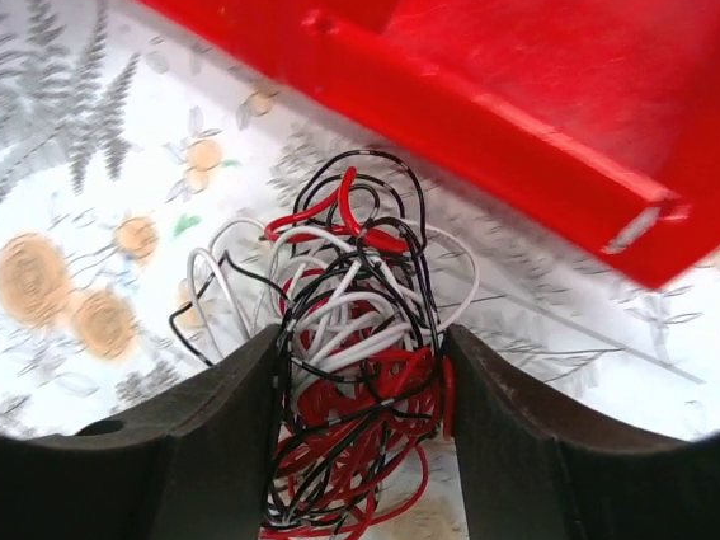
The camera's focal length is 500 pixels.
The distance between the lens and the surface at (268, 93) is 18.0 cm.
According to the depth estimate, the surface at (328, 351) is 13.7 cm from the camera.
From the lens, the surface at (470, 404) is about 10.4 cm away.
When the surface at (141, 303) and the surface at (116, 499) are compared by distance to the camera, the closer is the surface at (116, 499).
